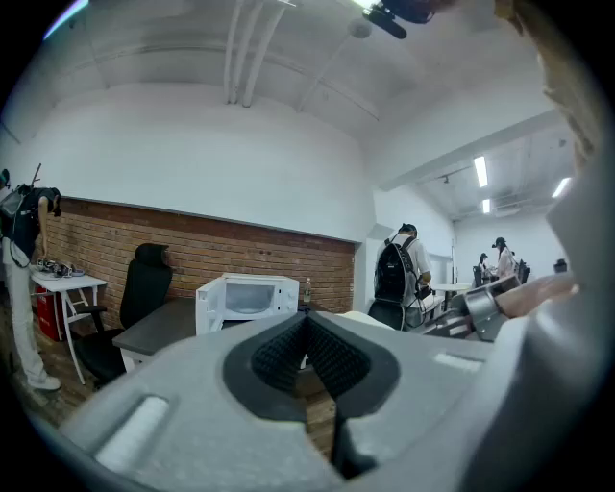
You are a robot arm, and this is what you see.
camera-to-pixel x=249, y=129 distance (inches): 48.3
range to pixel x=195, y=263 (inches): 41.0
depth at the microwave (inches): 38.6
